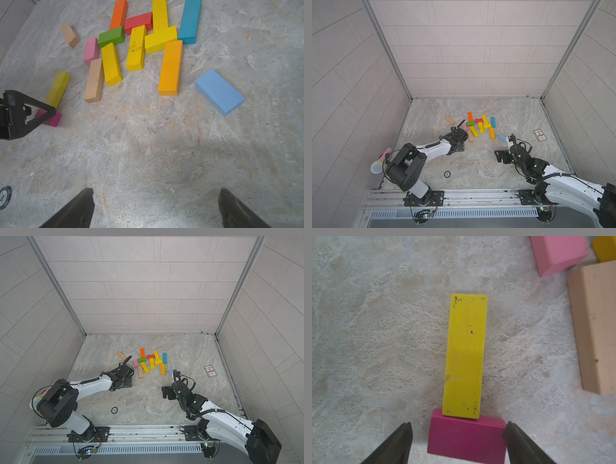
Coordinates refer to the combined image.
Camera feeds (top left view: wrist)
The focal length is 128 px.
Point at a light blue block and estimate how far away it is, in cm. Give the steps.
Location: (220, 92)
Endpoints: (203, 74), (235, 108)
Size in the image = sqrt((235 - 203)^2 + (108 - 74)^2) = 47 px
Physical size ≈ 6.2 cm
Distance from the camera = focal length * physical size / size in the image = 128 * 6.2 / 47 = 16.9 cm
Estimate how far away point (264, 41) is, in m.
0.19
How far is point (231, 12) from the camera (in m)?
0.22
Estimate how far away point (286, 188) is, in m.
0.13
